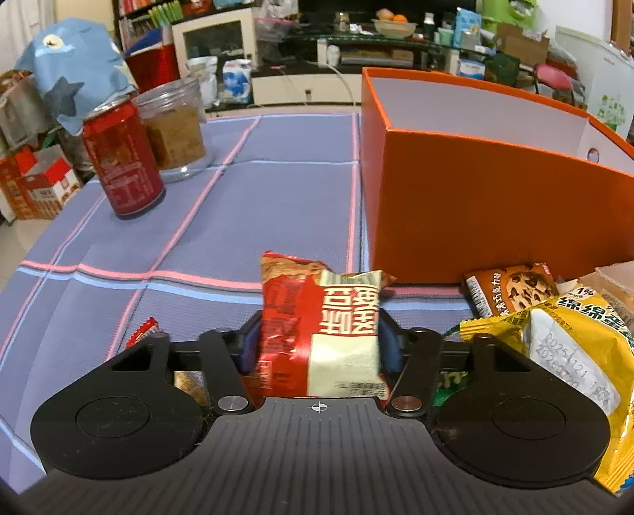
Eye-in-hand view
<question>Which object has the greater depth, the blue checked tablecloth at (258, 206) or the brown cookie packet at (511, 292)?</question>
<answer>blue checked tablecloth</answer>
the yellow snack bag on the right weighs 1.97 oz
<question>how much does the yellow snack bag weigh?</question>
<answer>1.97 oz</answer>
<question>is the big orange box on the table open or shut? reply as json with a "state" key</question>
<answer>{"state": "open"}</answer>
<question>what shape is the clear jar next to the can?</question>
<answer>cylindrical</answer>
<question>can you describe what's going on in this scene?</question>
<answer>a black gripper is reaching over a table covered with a blue cloth, with a packet between its fingers. a drink can, a clear jar, a large box and some snack packets sit around it. the room behind is cluttered with shelves and household items.</answer>
